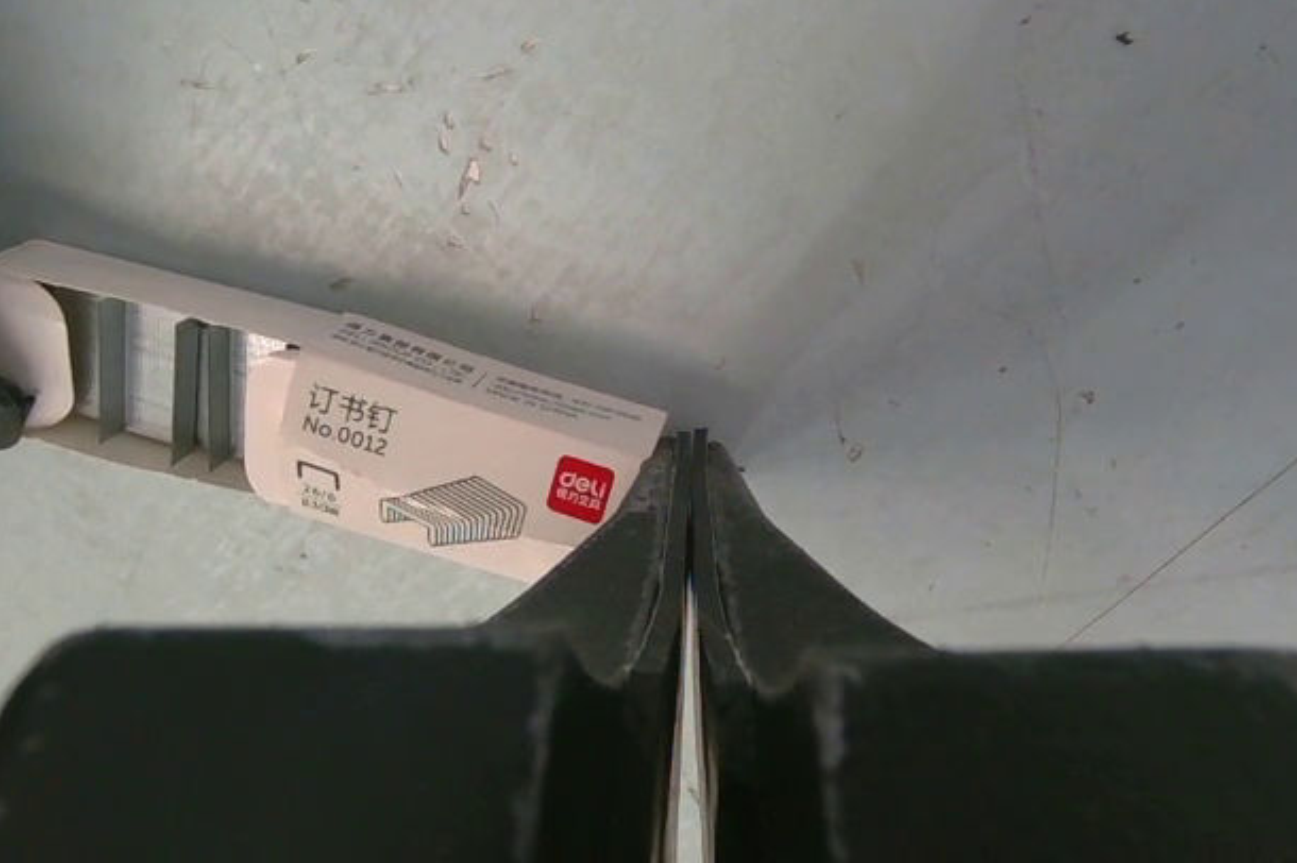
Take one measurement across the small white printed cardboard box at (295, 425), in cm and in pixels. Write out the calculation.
Actual size ~ 3.0 cm
Edge pixels: (273, 503), (329, 313)
Apparent size = sqrt((329 - 273)**2 + (503 - 313)**2) = 198 px
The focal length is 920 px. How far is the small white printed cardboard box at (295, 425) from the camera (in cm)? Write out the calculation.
Distance = focal length * actual size / apparent size = 920 * 3.0 / 198 = 13.9 cm
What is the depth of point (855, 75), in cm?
12.7
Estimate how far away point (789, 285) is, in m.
0.140
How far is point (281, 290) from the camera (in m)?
0.148
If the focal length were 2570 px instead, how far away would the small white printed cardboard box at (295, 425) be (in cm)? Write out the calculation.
Distance = focal length * actual size / apparent size = 2570 * 3.0 / 198 = 38.9 cm
